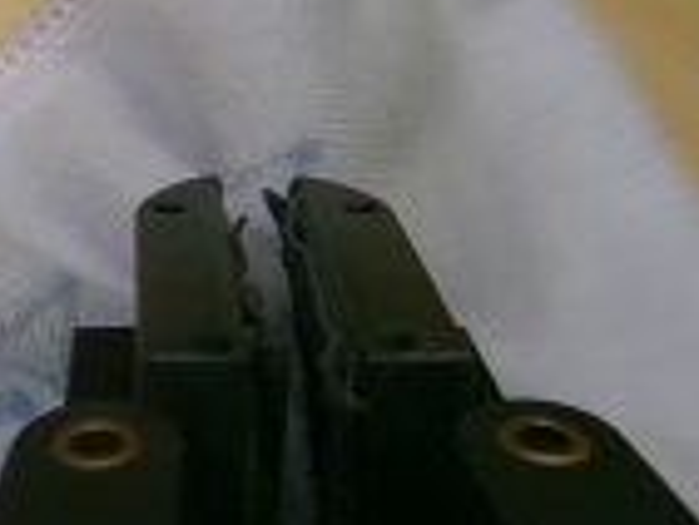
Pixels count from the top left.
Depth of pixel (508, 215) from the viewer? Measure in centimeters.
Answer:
15.5
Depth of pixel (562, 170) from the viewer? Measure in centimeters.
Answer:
16.1
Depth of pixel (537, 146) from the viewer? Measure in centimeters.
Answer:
16.4
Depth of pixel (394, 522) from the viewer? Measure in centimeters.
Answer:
8.0
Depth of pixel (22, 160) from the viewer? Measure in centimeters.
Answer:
13.6
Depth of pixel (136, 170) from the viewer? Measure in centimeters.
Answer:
13.6
